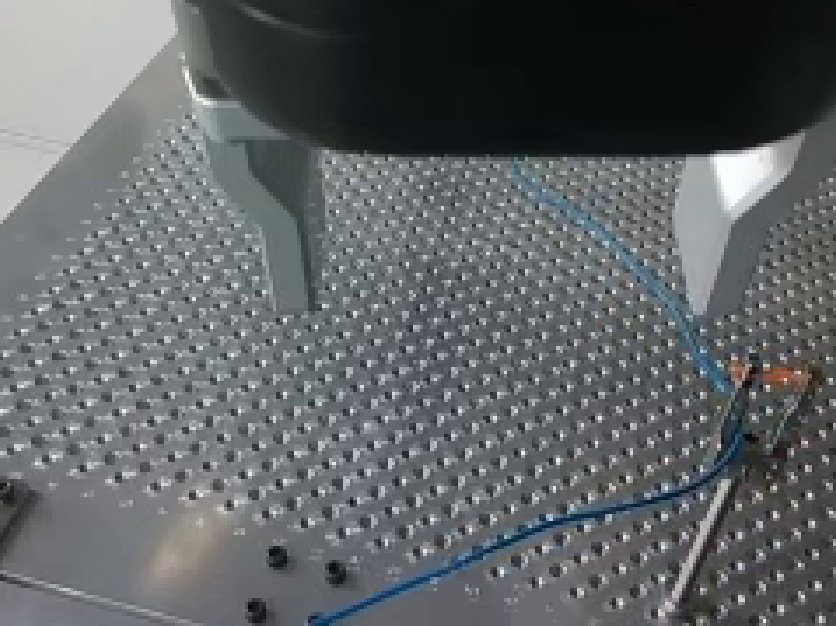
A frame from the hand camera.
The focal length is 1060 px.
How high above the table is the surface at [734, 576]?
0 millimetres.

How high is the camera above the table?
454 millimetres.

